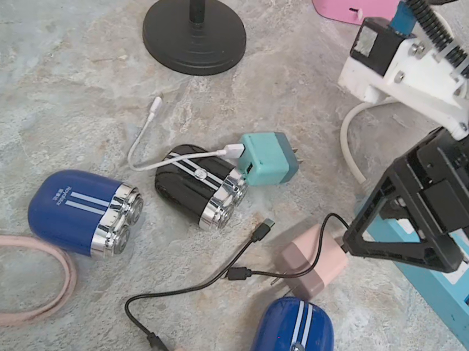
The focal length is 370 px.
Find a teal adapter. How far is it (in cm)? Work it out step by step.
Position in the image: (268, 164)
Edge pixels: (239, 159), (296, 159)
Size in pixels = 296 − 239 = 57 px
Actual size ≈ 5.2 cm
Distance = focal length × actual size ÷ size in pixels = 370 × 5.2 ÷ 57 = 33.8 cm
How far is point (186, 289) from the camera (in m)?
0.29
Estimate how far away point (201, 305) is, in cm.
28.7
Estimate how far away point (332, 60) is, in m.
0.47
